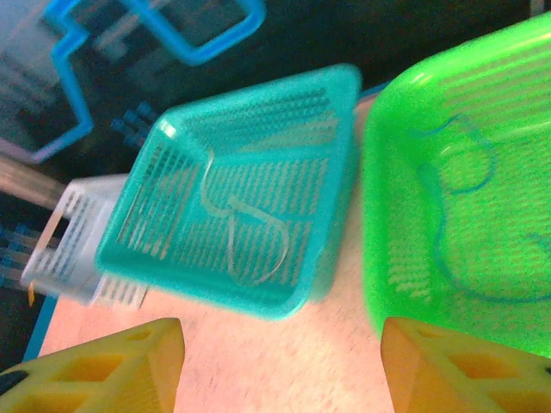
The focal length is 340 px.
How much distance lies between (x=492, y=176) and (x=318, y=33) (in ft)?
0.839

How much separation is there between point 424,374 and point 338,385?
0.286m

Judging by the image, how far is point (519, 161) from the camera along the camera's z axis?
31.0 cm

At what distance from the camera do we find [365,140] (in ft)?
0.989

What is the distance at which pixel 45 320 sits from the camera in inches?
27.10

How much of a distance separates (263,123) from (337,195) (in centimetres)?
21.8

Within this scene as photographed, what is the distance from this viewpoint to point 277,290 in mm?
392

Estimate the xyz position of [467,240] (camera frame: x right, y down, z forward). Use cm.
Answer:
(17.4, 2.8, 30.7)

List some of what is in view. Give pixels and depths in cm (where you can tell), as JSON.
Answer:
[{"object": "whitish strand", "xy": [259, 214]}, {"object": "teal basket", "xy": [172, 259], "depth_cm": 52.1}, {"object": "blue strand", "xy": [442, 225]}]

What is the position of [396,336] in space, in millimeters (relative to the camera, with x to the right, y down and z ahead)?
(30, 31, 83)

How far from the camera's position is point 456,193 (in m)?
0.329

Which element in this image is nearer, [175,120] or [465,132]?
[465,132]

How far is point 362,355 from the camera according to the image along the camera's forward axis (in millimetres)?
320

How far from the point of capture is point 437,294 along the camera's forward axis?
0.298m

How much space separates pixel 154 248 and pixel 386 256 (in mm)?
377

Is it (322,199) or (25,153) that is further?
(25,153)

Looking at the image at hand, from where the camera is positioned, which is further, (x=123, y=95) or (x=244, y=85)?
(x=123, y=95)

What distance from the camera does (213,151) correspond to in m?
0.561
